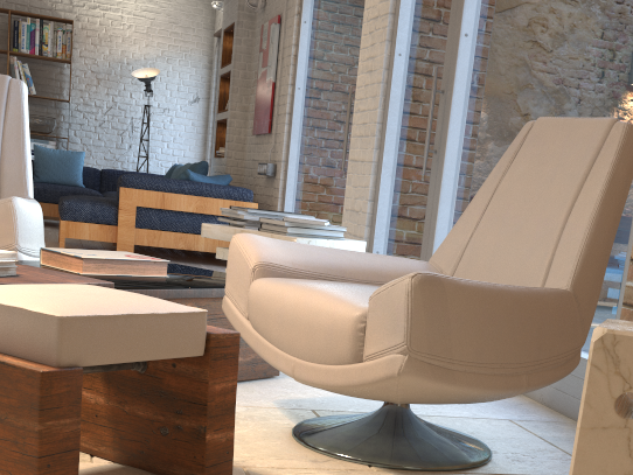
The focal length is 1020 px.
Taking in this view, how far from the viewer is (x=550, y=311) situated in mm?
2576

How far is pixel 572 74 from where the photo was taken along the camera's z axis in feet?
13.2

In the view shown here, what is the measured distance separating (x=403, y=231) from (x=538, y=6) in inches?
67.2

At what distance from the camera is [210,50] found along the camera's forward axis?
42.5 ft

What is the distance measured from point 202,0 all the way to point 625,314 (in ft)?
34.0

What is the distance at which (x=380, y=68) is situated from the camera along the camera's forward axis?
20.3ft

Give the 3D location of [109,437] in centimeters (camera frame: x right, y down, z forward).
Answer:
(-49, 47, 242)

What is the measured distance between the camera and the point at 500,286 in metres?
2.44

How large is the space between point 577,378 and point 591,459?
1911 millimetres

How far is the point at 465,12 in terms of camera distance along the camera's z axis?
508cm

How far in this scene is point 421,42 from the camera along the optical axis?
19.1ft

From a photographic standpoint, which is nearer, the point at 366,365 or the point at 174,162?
the point at 366,365

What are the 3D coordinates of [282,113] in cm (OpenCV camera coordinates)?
(-27, -98, 877)

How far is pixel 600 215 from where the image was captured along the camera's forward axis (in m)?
2.82

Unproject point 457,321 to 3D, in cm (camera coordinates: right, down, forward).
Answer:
(32, 19, 234)

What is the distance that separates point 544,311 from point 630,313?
2.58 feet

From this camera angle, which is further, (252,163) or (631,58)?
(252,163)

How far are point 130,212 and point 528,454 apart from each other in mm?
5700

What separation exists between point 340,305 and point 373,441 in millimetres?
431

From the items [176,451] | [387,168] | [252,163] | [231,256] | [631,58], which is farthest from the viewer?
[252,163]

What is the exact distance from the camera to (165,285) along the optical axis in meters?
3.25

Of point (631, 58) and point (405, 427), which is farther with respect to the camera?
point (631, 58)

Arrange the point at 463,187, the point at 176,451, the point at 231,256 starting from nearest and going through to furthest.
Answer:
the point at 176,451 → the point at 231,256 → the point at 463,187
